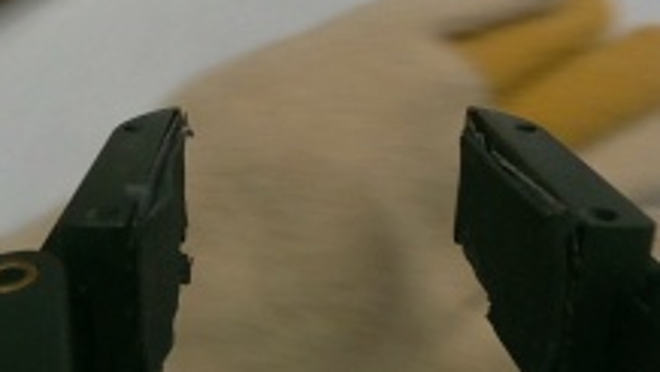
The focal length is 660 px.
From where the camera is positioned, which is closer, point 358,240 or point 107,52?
point 358,240

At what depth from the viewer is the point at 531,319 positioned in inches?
3.17

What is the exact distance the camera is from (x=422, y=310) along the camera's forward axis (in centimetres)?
13.3

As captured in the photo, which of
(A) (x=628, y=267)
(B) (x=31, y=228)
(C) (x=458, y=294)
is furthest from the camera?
(B) (x=31, y=228)

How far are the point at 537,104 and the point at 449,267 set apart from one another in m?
0.054

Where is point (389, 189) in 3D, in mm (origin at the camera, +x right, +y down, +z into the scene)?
(13, 0, 150)

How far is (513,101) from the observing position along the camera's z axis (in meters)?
0.169

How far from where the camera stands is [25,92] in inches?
6.84

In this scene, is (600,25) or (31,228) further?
(600,25)

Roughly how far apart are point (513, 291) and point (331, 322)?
55 millimetres

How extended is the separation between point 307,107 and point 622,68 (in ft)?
0.268

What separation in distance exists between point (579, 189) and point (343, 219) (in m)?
0.072

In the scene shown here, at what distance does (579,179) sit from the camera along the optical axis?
0.265 ft

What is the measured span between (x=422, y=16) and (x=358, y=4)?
2.2cm

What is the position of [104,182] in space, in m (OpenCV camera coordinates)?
(-0.027, 0.000, 0.077)

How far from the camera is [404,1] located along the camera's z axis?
179mm

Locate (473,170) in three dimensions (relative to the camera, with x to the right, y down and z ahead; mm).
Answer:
(20, -2, 97)

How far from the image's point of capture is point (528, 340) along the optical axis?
0.266ft

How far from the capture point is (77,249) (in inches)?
2.69

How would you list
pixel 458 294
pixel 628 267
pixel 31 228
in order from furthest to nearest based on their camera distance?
pixel 31 228
pixel 458 294
pixel 628 267

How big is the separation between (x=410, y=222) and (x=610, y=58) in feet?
0.248

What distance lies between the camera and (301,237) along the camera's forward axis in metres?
0.146

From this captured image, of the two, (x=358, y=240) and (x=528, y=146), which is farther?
(x=358, y=240)
